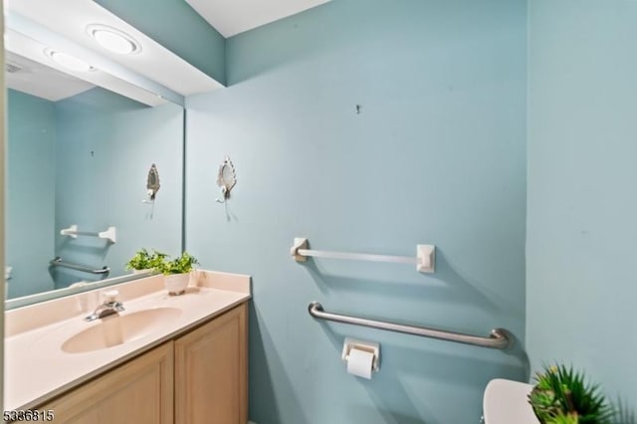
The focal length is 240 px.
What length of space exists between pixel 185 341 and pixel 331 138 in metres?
1.12

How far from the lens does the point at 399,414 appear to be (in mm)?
1088

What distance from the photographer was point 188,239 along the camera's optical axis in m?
1.57

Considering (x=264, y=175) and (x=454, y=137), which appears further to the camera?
(x=264, y=175)

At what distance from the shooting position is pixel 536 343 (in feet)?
2.72

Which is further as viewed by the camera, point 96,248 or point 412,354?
point 96,248

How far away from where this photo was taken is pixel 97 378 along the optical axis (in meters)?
0.74

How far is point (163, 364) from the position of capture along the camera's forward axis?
3.05 feet

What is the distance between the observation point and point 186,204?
1.57 m

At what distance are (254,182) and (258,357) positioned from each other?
1.00 meters

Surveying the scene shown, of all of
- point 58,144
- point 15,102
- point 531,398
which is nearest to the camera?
point 531,398

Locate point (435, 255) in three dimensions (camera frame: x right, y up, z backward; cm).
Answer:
(50, -18, -102)

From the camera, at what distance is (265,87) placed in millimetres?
1383

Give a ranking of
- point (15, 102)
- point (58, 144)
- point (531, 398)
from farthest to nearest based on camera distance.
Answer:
point (58, 144) > point (15, 102) > point (531, 398)

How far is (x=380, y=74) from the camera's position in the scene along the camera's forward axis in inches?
44.3

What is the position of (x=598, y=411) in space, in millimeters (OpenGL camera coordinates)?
(519, -370, -448)

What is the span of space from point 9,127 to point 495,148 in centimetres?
188

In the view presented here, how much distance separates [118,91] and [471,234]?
75.0 inches

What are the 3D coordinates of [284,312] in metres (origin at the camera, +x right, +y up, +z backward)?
(-0.19, -0.55, -1.32)

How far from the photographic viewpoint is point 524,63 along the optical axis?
2.98 feet

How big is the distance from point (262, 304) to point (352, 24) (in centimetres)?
153

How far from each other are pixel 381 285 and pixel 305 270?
0.40 m

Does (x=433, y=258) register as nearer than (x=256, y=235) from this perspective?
Yes
